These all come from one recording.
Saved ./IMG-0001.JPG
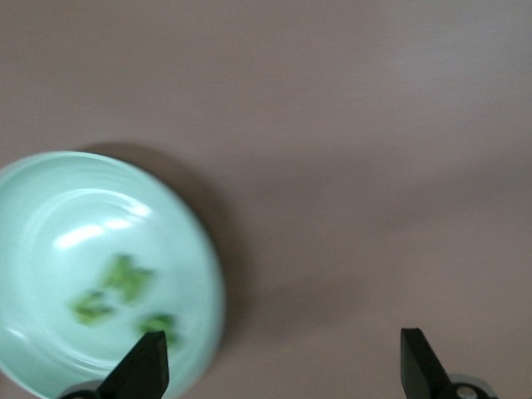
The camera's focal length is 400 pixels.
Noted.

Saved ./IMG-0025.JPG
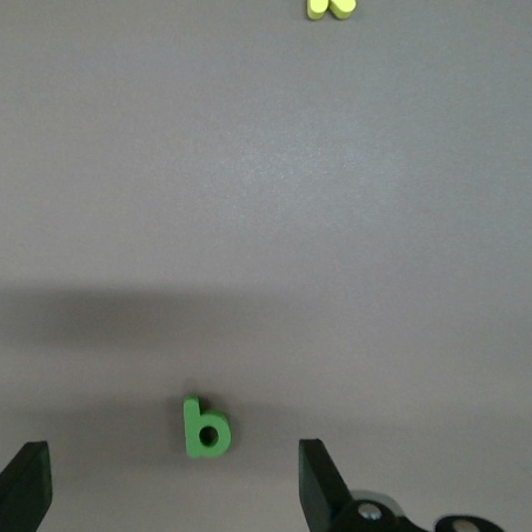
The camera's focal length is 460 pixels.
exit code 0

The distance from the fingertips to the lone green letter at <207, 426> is 7.8 centimetres.
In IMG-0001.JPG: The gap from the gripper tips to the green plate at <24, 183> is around 24.1 centimetres.
